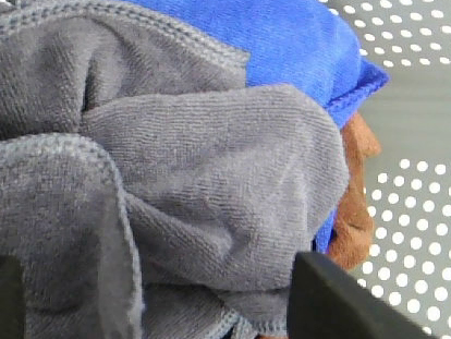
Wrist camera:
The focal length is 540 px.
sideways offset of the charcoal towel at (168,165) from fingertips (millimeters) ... right 6
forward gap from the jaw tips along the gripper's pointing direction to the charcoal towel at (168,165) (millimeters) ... 77
